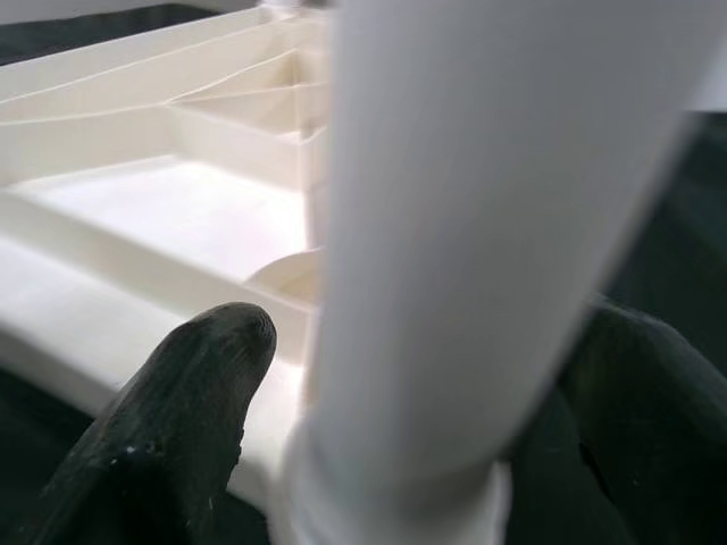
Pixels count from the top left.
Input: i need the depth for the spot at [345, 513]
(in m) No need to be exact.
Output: Somewhere near 0.08 m.
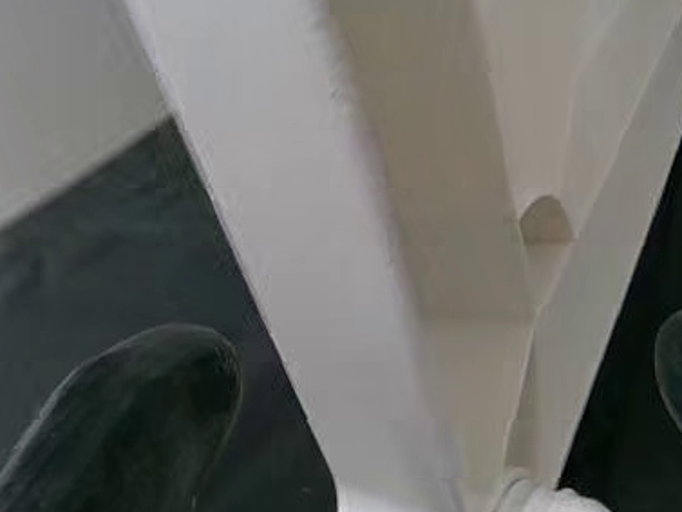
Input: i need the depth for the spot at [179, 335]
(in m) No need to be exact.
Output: Somewhere near 0.09 m.
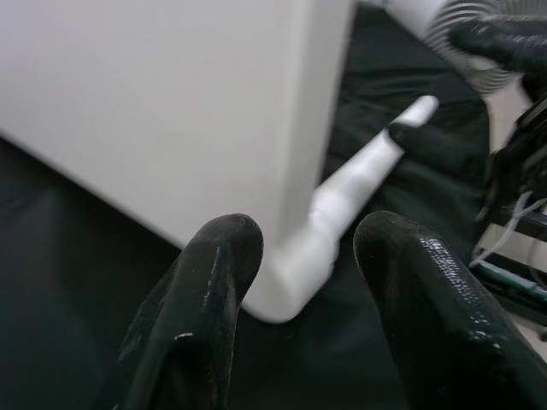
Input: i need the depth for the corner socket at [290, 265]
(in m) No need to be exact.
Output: Somewhere near 0.19 m.
